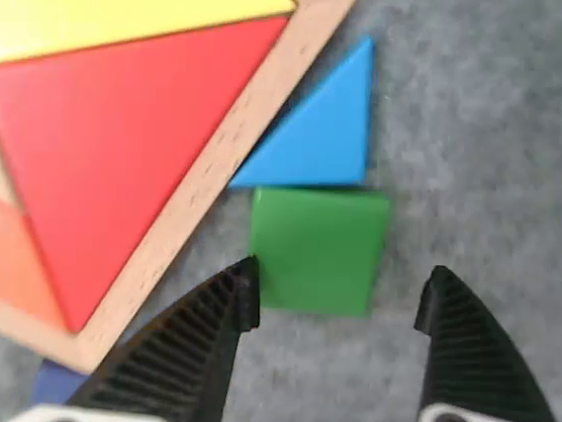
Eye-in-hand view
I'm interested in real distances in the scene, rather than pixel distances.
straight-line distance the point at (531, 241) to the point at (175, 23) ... 0.12 metres.
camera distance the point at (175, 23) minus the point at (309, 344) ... -0.04 metres.
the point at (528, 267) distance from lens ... 0.14 metres.
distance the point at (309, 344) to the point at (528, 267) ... 0.07 metres.
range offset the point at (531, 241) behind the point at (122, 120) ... 0.03 metres.
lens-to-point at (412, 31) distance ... 0.11 metres.
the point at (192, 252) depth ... 0.13 metres.
